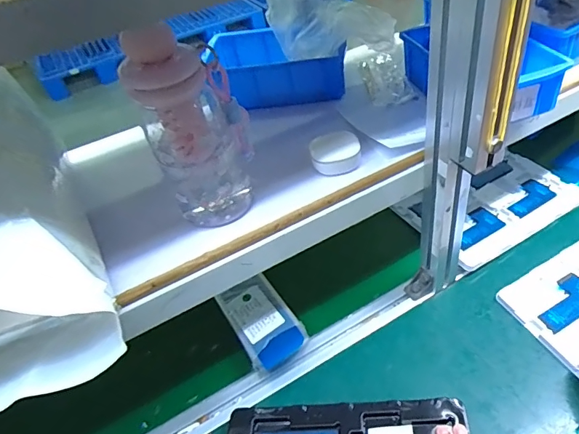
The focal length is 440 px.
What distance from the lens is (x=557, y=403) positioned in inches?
18.80

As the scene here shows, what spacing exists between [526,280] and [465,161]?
284 millimetres

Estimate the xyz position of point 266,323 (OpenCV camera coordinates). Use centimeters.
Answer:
(-2.7, 14.1, 58.4)

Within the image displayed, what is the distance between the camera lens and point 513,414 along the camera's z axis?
0.479 m

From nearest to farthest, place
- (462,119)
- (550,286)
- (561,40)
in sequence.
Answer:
(462,119) → (561,40) → (550,286)

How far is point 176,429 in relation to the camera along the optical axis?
1.851ft

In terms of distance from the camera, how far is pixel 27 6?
0.882 ft

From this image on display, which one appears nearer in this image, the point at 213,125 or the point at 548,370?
the point at 213,125

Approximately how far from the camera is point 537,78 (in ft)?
1.539

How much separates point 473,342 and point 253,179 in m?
0.359

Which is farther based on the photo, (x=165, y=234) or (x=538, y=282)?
(x=538, y=282)

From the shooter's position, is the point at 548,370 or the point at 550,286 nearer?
the point at 548,370

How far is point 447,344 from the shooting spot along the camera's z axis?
1.831 feet

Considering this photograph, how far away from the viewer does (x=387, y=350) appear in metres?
0.576

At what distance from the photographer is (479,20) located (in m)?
0.338

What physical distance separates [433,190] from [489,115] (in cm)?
14.6

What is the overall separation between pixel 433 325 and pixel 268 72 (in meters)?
0.413

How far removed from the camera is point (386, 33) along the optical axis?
620 mm

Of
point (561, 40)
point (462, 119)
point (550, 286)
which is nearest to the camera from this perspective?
point (462, 119)

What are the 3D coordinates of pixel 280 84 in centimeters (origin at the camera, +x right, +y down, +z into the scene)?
(-0.9, -18.1, 61.0)

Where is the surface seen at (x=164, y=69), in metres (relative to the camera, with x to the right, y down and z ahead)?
(-0.102, -0.125, 0.394)

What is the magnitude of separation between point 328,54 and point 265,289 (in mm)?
336

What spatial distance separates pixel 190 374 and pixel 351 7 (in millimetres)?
562
